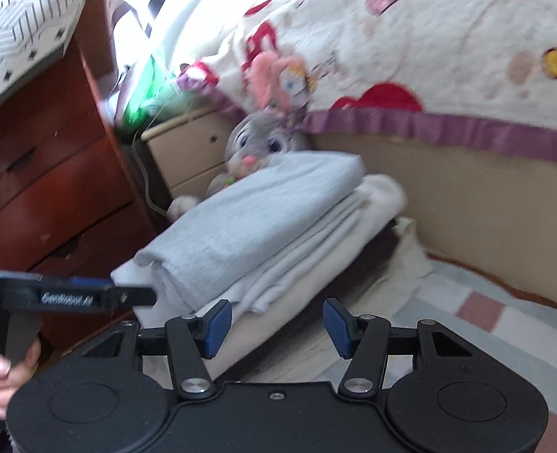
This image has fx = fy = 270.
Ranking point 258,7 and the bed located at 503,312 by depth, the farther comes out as point 258,7.
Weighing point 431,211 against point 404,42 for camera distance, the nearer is point 404,42.
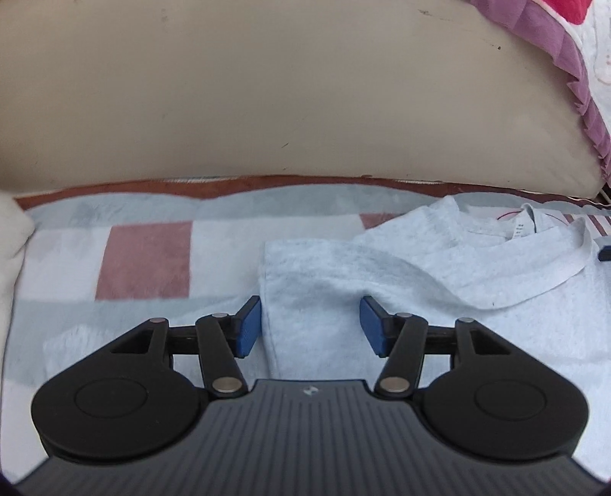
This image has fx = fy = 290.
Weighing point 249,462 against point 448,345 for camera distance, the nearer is point 249,462.
